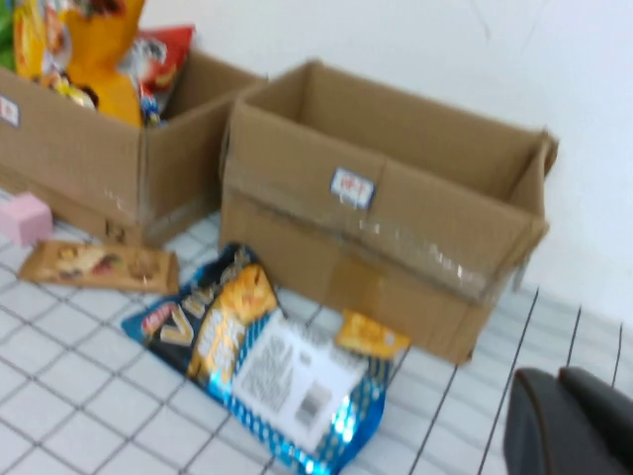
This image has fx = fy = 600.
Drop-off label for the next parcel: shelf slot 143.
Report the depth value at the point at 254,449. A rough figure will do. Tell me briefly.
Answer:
It's about 47 cm away.
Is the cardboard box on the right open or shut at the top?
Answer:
Open at the top.
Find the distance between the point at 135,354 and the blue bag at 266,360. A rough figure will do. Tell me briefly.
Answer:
I get 12 cm.
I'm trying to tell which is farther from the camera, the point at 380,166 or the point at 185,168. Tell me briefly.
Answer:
The point at 185,168 is further away.
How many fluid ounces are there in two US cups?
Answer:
There are 16 US fluid ounces in two US cups.
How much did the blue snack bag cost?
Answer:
Can't tell from the photo.
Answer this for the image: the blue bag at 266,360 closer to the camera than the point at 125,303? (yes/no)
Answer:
yes
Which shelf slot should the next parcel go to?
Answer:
The next parcel should go to shelf slot 143.
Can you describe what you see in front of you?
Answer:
Two cardboard boxes stand on a white surface with a grid of dark lines, one holding colourful packets, with a blue snack bag, a brown wrapped bar, a small pink block and a small orange-yellow packet lying near them.
